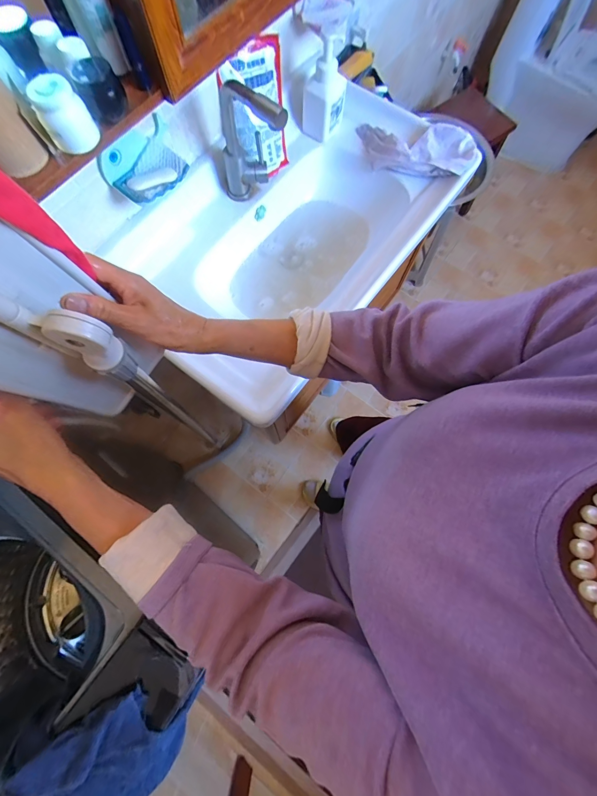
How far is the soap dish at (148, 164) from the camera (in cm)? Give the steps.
Edges: (101, 175), (165, 126)
Physical size ~ 14.3 cm
Apparent size = sqrt((165 - 101)**2 + (175 - 126)**2) = 81 px
Focal length ~ 330 px
Distance = focal length * physical size / apparent size = 330 * 14.3 / 81 = 58.3 cm
